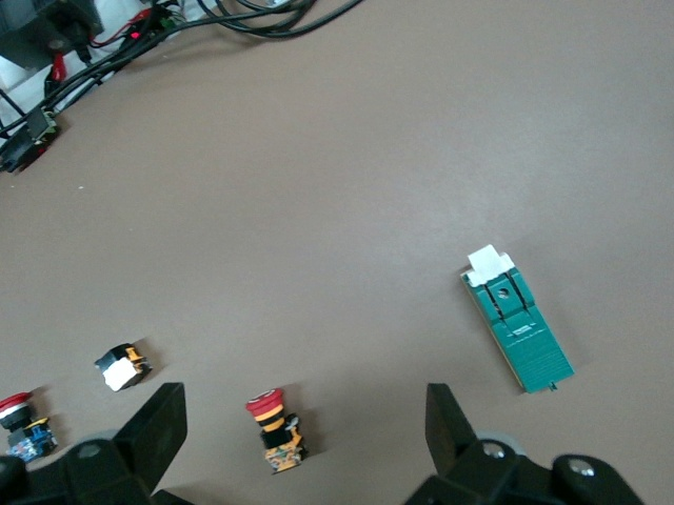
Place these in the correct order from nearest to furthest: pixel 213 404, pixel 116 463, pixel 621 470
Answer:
pixel 116 463 → pixel 621 470 → pixel 213 404

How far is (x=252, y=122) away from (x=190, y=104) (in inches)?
3.29

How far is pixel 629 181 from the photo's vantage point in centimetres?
37.5

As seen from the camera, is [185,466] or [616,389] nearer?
[616,389]

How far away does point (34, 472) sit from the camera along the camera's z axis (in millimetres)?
103

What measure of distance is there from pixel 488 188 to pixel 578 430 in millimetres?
240

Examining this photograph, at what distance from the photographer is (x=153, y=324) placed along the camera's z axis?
1.541 ft

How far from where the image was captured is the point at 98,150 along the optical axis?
49.8 centimetres

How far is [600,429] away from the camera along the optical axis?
36.7cm

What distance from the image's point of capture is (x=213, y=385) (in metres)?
0.450

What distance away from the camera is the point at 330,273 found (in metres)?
0.430

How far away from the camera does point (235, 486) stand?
43.8 centimetres

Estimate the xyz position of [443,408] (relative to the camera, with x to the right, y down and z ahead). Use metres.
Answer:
(0.033, 0.048, 0.129)

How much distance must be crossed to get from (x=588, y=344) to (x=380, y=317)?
193 millimetres

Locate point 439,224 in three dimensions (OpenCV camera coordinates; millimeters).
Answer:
(100, -33, 409)

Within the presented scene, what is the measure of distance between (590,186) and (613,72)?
112mm

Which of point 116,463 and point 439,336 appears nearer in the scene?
point 116,463

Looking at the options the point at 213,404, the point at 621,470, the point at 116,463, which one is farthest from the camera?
the point at 213,404

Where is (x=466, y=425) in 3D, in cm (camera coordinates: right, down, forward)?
(3.7, 5.0, 12.0)

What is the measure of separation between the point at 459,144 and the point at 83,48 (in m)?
0.465

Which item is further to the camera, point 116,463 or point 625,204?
point 625,204

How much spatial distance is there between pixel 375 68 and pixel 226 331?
1.072 feet

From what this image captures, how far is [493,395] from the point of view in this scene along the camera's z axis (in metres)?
0.389
